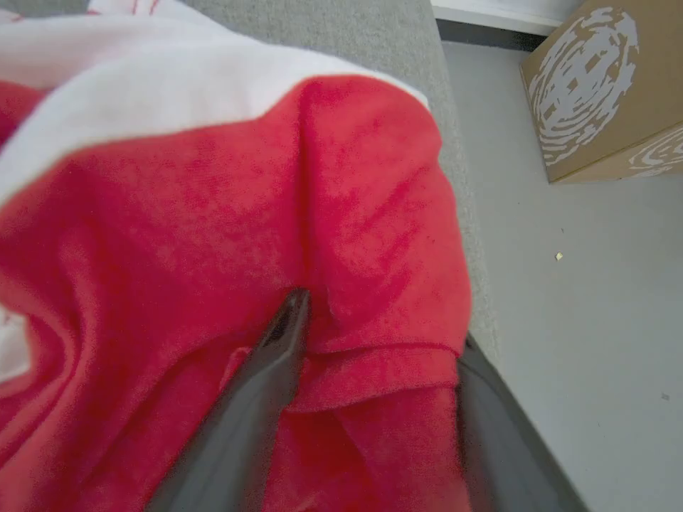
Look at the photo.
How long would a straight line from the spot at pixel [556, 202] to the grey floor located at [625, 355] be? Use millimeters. They're about 262 millimeters apart.
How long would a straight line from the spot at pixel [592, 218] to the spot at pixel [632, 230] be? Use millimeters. They're about 81 millimeters apart.
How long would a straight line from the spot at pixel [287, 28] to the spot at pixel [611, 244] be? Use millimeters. They're about 585 millimeters apart.
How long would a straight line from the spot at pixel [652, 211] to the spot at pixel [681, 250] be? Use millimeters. They're about 88 millimeters apart.
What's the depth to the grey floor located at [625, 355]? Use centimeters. 48.8 centimeters or so.
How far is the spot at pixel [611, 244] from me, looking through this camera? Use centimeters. Close to 52.0 centimeters.
